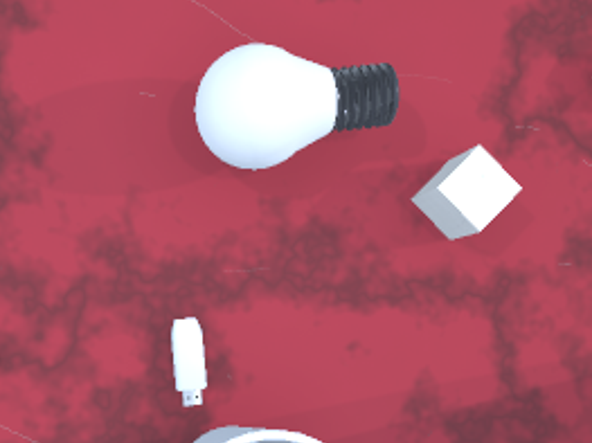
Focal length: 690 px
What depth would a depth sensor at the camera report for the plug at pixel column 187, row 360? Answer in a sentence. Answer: The plug at pixel column 187, row 360 is at a depth of 28.8 centimetres.
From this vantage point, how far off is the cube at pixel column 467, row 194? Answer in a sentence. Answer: Measured from the camera, the cube at pixel column 467, row 194 is 31.0 centimetres away.
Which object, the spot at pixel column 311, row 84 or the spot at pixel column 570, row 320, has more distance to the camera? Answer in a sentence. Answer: Of the spot at pixel column 311, row 84 and the spot at pixel column 570, row 320, the one farther from the camera is the spot at pixel column 570, row 320.
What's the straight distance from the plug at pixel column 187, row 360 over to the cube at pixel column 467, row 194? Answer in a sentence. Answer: The segment joining the plug at pixel column 187, row 360 and the cube at pixel column 467, row 194 has a length of 13.6 centimetres.
